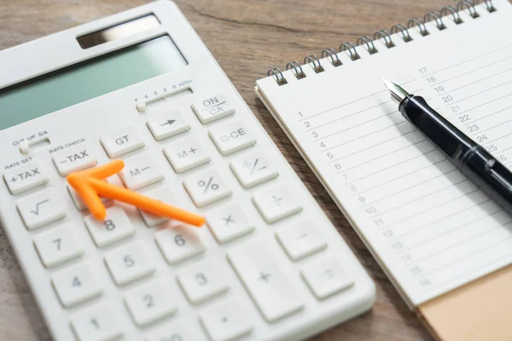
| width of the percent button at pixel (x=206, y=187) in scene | 0.7 inches |
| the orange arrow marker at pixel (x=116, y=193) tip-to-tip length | 2.0 inches |
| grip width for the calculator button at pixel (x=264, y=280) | 0.5 inches |
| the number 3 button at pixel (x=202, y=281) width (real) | 0.6 inches |
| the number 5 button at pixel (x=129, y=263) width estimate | 0.6 inches |
